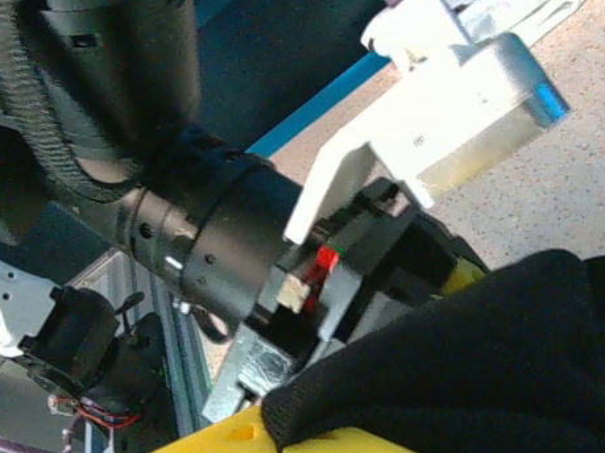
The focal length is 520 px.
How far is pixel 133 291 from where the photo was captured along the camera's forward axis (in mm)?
660

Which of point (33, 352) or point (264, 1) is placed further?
point (264, 1)

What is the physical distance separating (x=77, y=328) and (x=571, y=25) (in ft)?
1.822

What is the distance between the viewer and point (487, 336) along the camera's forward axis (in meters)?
0.101

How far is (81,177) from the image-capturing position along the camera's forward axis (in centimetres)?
16.1

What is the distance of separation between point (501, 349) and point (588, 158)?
37.6cm

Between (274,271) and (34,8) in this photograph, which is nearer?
(34,8)

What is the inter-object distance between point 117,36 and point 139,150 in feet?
0.135

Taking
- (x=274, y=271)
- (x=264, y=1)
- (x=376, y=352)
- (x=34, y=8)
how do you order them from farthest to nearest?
(x=264, y=1), (x=274, y=271), (x=34, y=8), (x=376, y=352)

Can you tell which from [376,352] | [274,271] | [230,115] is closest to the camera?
[376,352]

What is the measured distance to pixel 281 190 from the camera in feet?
0.588

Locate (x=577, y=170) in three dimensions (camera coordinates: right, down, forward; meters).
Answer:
(0.216, -0.044, 0.418)

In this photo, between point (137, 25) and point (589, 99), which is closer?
point (137, 25)

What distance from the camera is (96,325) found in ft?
1.462

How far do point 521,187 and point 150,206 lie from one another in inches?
13.75

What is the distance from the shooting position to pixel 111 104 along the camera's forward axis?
0.135 meters

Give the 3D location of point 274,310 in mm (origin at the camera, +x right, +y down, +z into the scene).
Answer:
(-8, 24, 145)

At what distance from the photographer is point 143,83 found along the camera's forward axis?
0.448 ft

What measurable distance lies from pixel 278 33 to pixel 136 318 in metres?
0.416

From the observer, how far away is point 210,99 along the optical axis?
0.712 metres

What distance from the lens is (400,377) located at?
0.089 metres

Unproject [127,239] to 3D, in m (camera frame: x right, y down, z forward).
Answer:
(-0.063, 0.005, 0.181)

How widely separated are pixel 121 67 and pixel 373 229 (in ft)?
0.292
